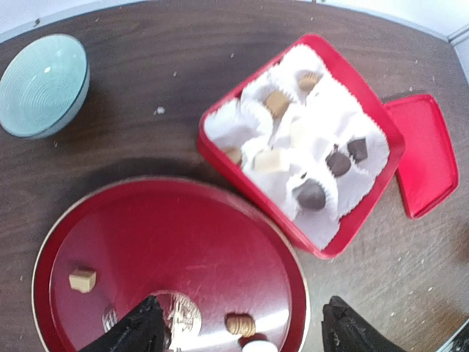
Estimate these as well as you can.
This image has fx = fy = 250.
<question>If the gripper sweeps from the far left of the camera view to the far right, does it pass the tan cube at (82, 280) after or before passing its current position?
A: before
B: after</question>
<answer>A</answer>
<question>Of the right or left border of the picture, which does the tan cube at (82, 280) sit nearer to?
A: left
B: right</question>
<answer>A</answer>
